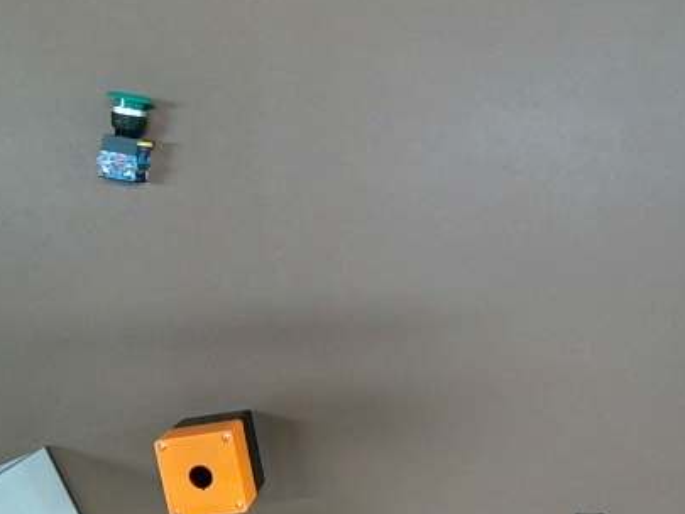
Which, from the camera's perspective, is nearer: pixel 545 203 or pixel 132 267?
pixel 545 203

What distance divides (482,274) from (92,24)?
42.8 centimetres

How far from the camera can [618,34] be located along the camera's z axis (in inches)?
22.36

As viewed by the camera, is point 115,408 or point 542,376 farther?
point 115,408

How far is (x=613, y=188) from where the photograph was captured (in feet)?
1.90

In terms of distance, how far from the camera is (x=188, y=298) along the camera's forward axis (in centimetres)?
65.0

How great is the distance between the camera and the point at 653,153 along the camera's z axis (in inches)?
22.47

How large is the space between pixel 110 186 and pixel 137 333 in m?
0.14

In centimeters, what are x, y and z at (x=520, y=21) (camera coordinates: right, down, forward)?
(16.0, -21.1, 58.1)

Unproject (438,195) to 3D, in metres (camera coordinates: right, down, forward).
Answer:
(0.090, -0.057, 0.604)

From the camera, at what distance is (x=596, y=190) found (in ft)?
1.91

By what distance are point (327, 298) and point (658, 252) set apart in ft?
1.03

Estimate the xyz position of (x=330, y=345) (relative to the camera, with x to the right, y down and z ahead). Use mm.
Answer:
(-10, 86, 632)

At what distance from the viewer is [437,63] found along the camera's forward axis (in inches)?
23.43

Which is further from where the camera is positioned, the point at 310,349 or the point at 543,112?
the point at 310,349

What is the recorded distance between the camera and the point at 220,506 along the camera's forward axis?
1.957ft

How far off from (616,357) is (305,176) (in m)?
0.34

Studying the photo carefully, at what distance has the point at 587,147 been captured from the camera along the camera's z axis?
58.0 centimetres

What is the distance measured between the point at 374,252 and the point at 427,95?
0.498ft

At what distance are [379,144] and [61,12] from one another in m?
0.32

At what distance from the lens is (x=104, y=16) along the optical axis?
0.64 metres
